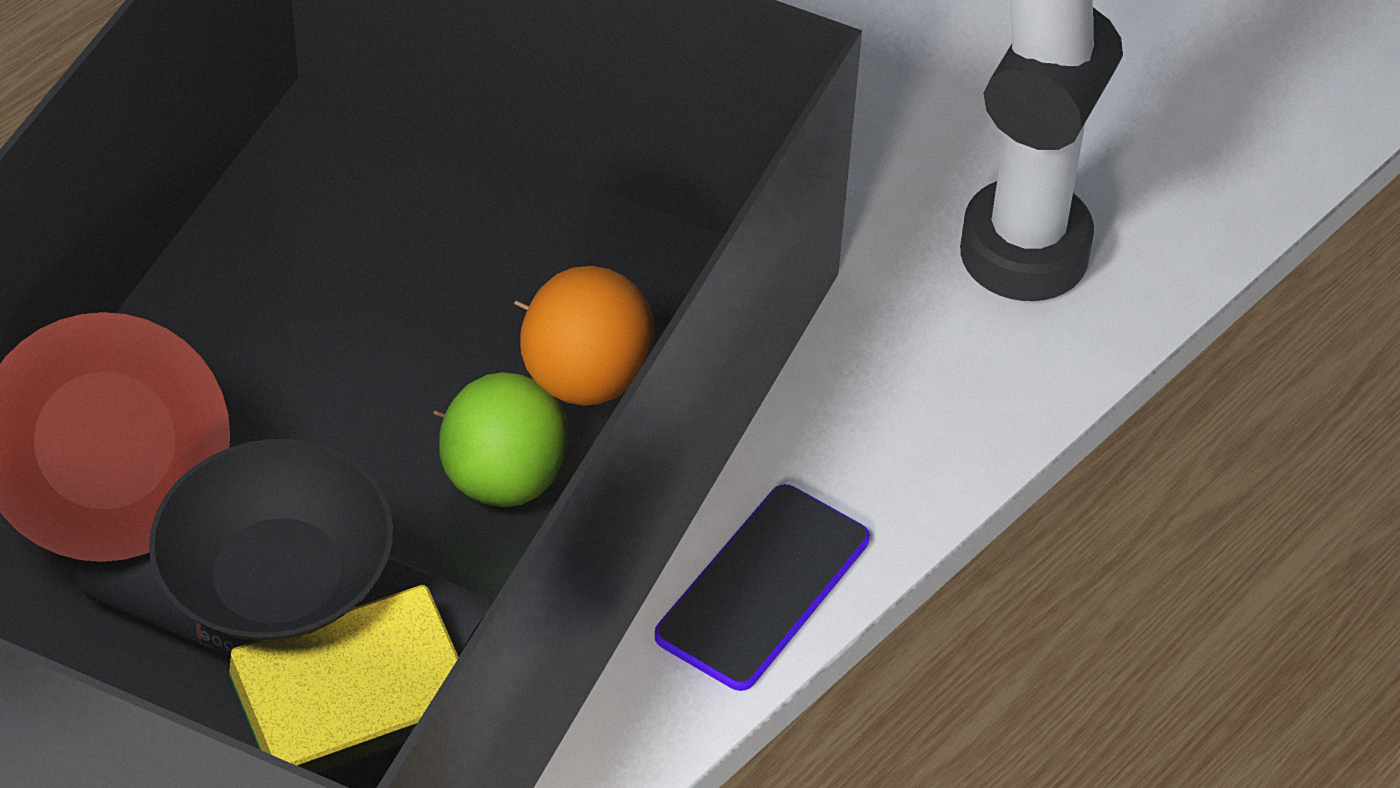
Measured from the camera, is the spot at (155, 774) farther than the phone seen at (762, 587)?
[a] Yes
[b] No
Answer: [b]
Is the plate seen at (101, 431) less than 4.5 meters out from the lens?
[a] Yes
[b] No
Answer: [a]
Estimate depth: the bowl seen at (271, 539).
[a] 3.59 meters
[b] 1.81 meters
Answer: [b]
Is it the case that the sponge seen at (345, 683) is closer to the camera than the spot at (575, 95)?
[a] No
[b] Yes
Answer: [b]
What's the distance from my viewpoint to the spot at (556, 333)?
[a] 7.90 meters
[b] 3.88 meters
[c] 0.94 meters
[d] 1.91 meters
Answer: [d]
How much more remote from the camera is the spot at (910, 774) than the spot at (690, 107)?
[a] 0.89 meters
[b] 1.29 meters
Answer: [a]
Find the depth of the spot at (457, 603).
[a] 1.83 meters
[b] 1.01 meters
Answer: [a]
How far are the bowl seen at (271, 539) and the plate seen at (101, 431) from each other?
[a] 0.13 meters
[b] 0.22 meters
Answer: [a]
